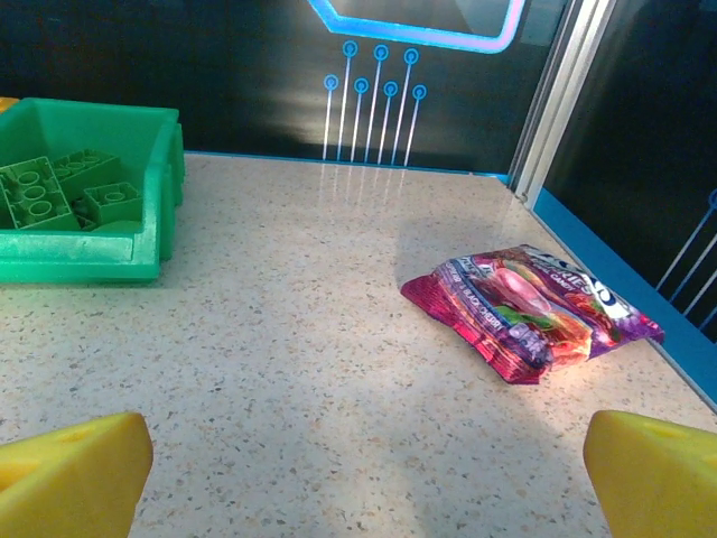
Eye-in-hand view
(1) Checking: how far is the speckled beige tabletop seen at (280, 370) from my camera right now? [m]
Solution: 0.264 meters.
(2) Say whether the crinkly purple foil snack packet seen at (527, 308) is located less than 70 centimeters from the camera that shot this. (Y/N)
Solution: Y.
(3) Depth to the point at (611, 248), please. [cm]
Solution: 47.4 centimeters.
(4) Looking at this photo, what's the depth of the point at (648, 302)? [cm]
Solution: 41.7 centimeters.
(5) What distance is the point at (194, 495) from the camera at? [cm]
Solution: 19.7 centimeters.
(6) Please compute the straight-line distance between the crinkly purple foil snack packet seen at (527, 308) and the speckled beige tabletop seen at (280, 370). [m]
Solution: 0.166 meters.
